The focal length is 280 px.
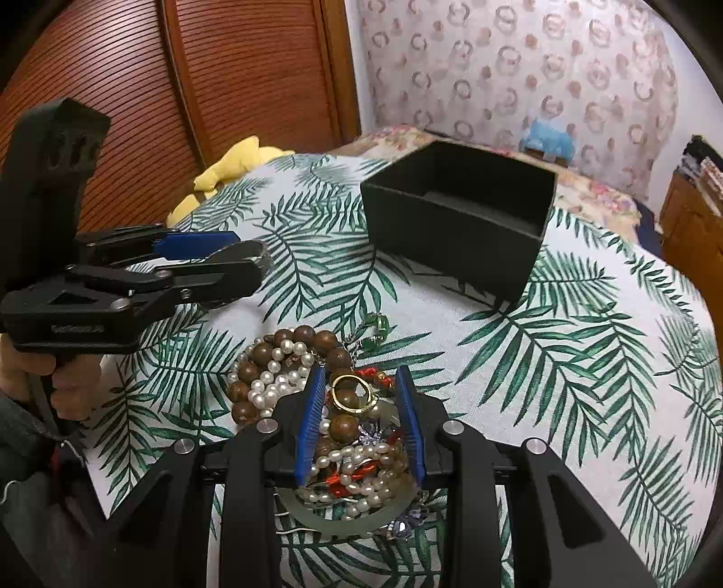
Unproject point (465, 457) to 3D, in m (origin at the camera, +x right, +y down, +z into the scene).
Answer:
(0.029, 0.042, 0.064)

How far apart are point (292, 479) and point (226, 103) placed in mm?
1087

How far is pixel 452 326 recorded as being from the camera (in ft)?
0.55

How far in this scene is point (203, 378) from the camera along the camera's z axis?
16.4 centimetres

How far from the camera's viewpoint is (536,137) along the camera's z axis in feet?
4.34

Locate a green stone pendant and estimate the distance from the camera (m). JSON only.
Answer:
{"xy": [377, 330], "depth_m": 0.173}

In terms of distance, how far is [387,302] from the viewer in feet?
0.61

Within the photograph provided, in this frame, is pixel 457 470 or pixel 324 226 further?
pixel 324 226

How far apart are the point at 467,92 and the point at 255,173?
186.3 cm

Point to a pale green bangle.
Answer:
(342, 520)

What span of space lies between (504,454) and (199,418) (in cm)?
16.8

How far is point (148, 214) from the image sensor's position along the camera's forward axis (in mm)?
689

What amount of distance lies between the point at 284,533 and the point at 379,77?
8.082ft

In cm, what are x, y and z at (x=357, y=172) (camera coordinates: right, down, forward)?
(-0.3, -17.2, 33.2)

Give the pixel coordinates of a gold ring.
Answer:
(352, 393)

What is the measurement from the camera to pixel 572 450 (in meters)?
0.10

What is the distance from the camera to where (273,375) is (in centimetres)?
15.0

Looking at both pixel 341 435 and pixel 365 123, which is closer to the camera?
pixel 341 435

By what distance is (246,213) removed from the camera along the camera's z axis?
11.88 inches

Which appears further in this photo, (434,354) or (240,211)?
(240,211)
